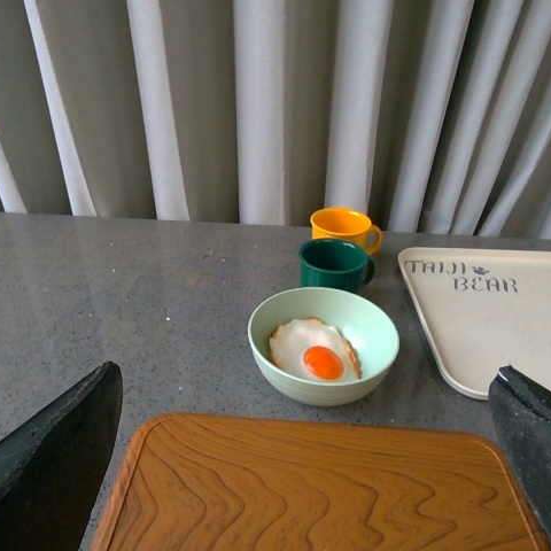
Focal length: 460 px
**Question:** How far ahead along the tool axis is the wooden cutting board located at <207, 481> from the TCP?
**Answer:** 12.9 cm

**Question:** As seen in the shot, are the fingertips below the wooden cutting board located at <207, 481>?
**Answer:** no

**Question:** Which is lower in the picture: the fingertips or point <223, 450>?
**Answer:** point <223, 450>

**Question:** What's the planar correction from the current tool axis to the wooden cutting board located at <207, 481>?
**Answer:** 4.6 cm to the left, 21.0 cm down

